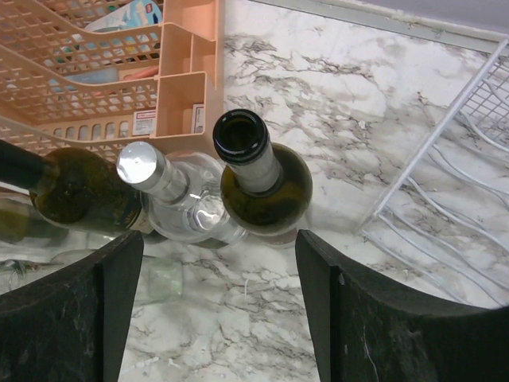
1. If the camera were level and pointing due north, would the wine bottle at [83, 199] be toward the east or west?
West.
2. Would a small pan to the left move the metal cap at [140, 163] closer to the edge of the picture?
No.
